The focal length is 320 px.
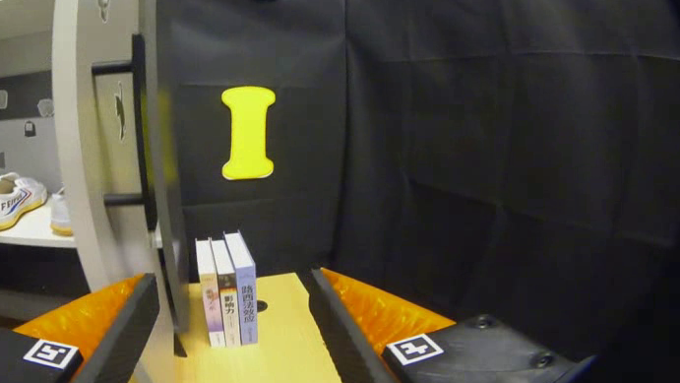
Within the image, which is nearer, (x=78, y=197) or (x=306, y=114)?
(x=78, y=197)

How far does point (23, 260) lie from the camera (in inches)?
19.80

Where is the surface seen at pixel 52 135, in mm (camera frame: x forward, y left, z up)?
(484, 636, 119)

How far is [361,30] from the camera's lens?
0.950 metres

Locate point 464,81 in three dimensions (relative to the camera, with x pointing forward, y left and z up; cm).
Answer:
(72.2, -33.7, 28.4)

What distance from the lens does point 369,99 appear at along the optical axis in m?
1.008

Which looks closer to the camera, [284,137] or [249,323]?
[249,323]

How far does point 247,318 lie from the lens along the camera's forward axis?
1.961 ft

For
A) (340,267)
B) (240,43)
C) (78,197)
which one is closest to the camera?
(78,197)

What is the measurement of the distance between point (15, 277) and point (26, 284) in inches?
2.10

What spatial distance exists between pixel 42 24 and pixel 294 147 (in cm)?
83.4

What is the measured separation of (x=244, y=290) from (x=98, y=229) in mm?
454

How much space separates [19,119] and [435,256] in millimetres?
1175

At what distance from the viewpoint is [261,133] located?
935 millimetres

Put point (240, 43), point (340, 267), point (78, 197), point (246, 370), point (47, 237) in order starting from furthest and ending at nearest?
1. point (340, 267)
2. point (240, 43)
3. point (246, 370)
4. point (47, 237)
5. point (78, 197)

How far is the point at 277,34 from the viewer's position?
0.872 meters

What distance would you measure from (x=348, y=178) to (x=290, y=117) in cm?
31.6

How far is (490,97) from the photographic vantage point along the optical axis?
678mm

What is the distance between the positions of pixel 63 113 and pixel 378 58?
37.81 inches

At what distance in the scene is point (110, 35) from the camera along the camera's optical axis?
17.3 centimetres

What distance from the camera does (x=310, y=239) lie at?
46.58 inches

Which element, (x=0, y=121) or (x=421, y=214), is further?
(x=421, y=214)

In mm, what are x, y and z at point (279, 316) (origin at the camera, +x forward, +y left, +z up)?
(758, 126, -369)
